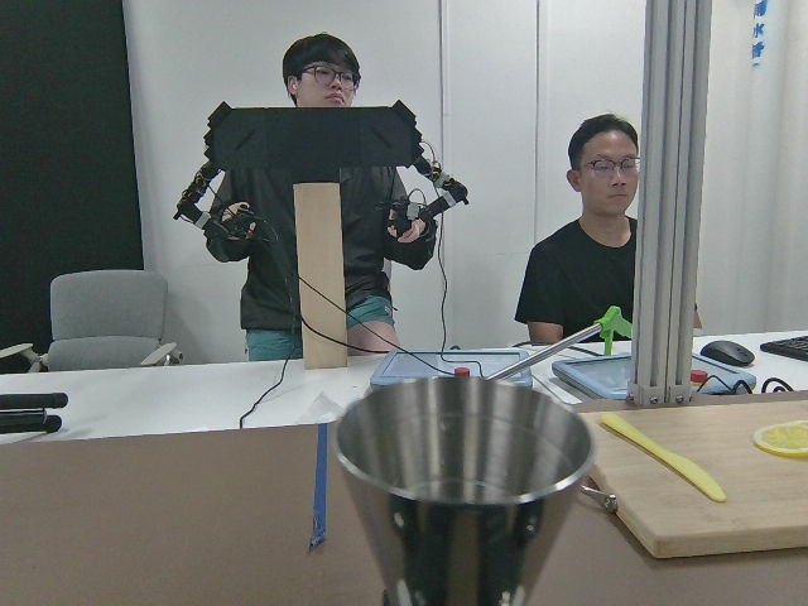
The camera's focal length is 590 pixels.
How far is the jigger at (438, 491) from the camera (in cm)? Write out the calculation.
True size ~ 8.4 cm
Edges: (350, 491), (576, 491)
Apparent size = 576 - 350 = 226 px
Depth = focal length * true size / apparent size = 590 * 8.4 / 226 = 21.9 cm
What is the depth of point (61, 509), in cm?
49.3
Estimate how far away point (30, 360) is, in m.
2.109
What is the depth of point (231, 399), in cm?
108.7
